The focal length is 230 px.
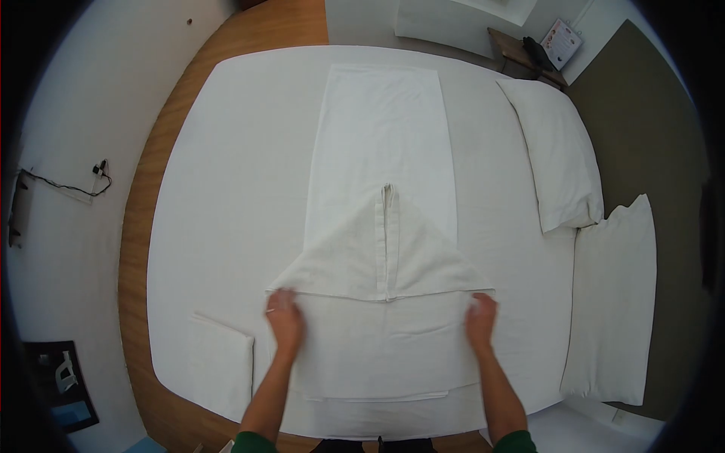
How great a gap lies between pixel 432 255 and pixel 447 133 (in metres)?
0.397

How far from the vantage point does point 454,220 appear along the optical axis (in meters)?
0.614

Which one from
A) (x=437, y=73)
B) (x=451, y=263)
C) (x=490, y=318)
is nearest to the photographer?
(x=490, y=318)

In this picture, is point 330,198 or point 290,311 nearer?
point 290,311

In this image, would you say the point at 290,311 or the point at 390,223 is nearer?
the point at 290,311

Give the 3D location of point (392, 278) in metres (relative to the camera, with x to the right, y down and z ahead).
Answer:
(0.076, 0.108, 0.583)

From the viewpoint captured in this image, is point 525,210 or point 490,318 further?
point 525,210

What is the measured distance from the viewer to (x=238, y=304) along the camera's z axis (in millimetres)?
562

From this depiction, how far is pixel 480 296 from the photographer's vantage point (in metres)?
0.535

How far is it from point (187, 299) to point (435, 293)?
732 millimetres

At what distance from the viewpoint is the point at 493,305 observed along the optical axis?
0.507m

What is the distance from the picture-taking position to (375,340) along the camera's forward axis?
56.0 cm

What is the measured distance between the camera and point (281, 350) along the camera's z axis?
46.2 centimetres

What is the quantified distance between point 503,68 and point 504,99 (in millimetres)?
701

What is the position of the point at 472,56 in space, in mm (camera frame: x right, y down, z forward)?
(692, -1129, 1015)

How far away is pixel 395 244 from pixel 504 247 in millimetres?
333

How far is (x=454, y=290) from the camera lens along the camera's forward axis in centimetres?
56.6

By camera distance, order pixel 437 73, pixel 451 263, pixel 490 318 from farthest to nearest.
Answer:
pixel 437 73 → pixel 451 263 → pixel 490 318

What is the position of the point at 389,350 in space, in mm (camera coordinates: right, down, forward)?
(70, 298, 546)

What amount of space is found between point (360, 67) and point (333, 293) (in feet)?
2.599

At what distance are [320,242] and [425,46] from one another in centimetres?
138.5

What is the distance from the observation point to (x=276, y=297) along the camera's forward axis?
1.695 feet

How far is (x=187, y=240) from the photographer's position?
574 millimetres
